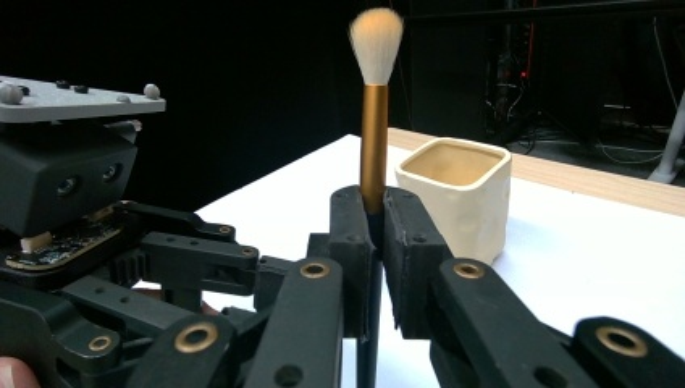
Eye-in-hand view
**How far is point (x=21, y=189) from where the picture was taken (feet)?**
0.4

**is the camera less than 0.9 feet away from point (x=289, y=207)
(Y/N)**
N

**Distance from point (x=214, y=170) to point (x=289, y=207) (feet)?**
2.7

**Quick one: point (x=571, y=134) or point (x=558, y=178), which is farther out from the camera?**
point (x=571, y=134)

**How far is point (x=461, y=52) located from point (x=571, y=134) (feet)?**
2.5

**How far is point (x=558, y=178) from point (x=588, y=88) (feet)?**
4.7

**Compute the depth of point (x=461, y=52) in camera coordinates. Give it in feet.**
5.0

**Is point (x=588, y=88) farther from the camera than point (x=214, y=170), or is it the other way around?**
point (x=588, y=88)

